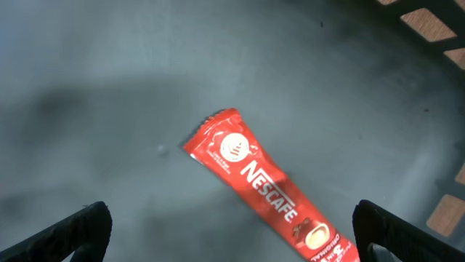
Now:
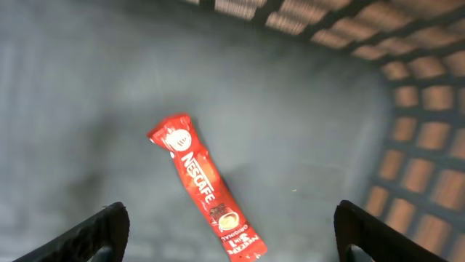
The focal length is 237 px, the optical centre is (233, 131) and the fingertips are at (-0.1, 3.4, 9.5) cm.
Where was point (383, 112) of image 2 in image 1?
[451, 143]
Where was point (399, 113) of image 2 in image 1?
out of view
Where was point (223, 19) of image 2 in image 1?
out of view
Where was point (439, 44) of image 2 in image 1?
out of view
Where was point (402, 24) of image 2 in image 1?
out of view
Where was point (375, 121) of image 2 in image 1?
[435, 153]
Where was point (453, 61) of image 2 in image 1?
out of view
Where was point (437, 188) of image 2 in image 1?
out of view
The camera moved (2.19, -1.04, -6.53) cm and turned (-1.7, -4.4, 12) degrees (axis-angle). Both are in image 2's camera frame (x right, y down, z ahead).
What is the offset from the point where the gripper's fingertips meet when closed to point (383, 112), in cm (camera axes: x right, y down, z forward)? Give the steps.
Match in image 1: (451, 143)
Lens distortion: small
Without the rotation = (451, 143) rotated by (1.7, 4.4, -12) degrees = (484, 85)
Disparity in x = 484 - 383 = 101 px
Pixels from centre = 484 - 233 = 251 px
Depth = (focal length * move right - pixels from centre * move ahead) / disparity = (237 * 2.19 - 251 * (-6.53)) / 101 = (519.03 - (-1639.03)) / 101 = 2158.06 / 101 = 21.4 cm
Right of the camera: about 13.7 cm
Down from the camera: about -1.7 cm
From the fingertips = (right, down, depth) - fingertips = (13.7, -1.7, 21.4) - (-0.1, 3.4, 9.5) = (13.8, -5.1, 11.9) cm
Between the fingers? no
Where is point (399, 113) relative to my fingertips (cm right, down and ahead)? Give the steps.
Match in image 1: out of view, so can't triangulate
Depth: about 19.7 cm
Right of the camera: about 14.0 cm
Down from the camera: about -1.5 cm
From the fingertips = (right, down, depth) - fingertips = (14.0, -1.5, 19.7) - (-0.1, 3.4, 9.5) = (14.1, -4.9, 10.2) cm
Between the fingers? no
